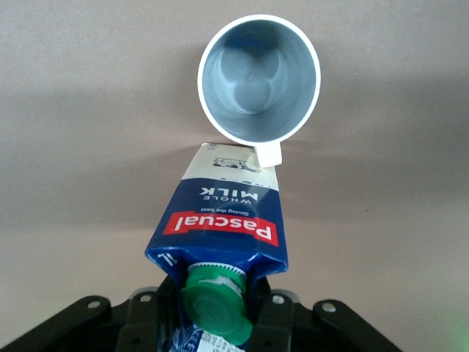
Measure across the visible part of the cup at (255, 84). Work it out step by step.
True size ~ 8.3 cm
Opposite edges: (224, 136), (292, 24)
Apparent size = sqrt((292 - 224)**2 + (136 - 24)**2) = 131 px
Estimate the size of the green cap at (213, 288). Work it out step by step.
True size ~ 3.2 cm
Opposite edges: (210, 263), (220, 335)
Apparent size = sqrt((220 - 210)**2 + (335 - 263)**2) = 73 px
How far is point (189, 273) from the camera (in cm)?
12.2
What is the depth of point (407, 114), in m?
0.286
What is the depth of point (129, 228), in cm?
33.6
